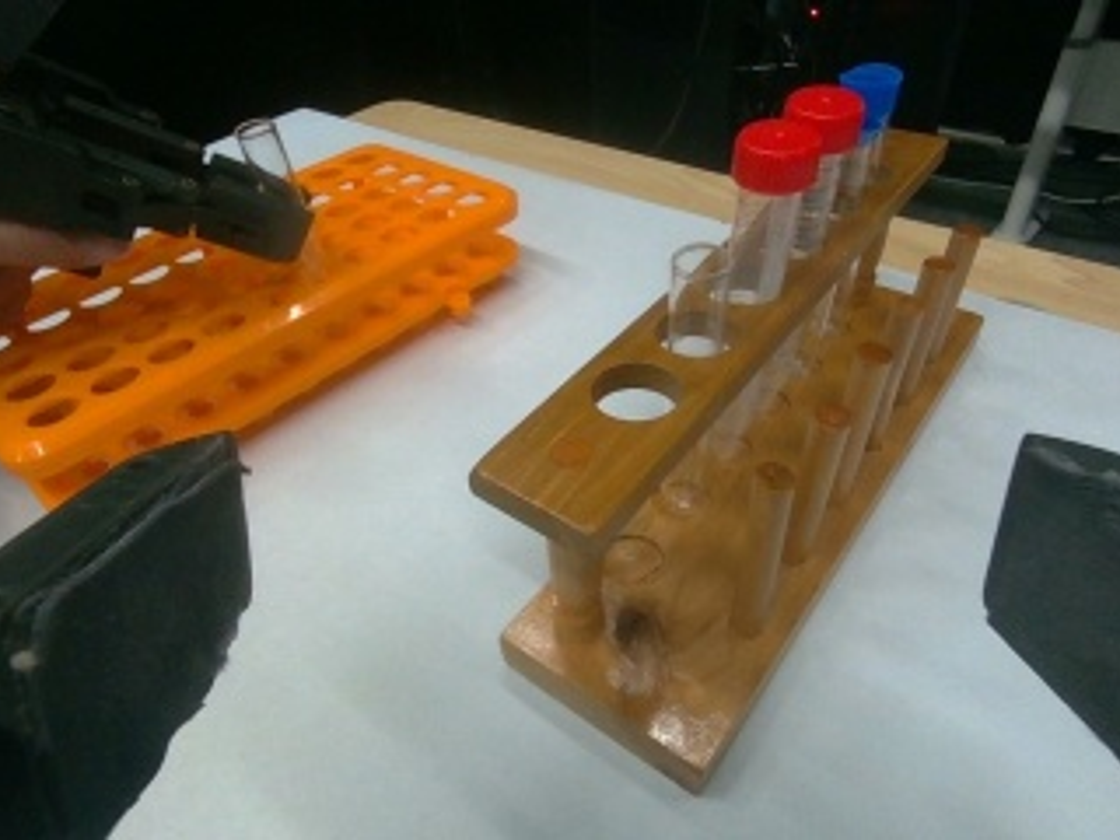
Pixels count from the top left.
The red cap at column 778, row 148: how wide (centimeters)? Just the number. 2.0
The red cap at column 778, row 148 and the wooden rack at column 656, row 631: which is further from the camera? wooden rack
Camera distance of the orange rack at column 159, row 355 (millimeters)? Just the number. 291
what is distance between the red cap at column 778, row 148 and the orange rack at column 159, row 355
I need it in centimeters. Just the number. 23.4
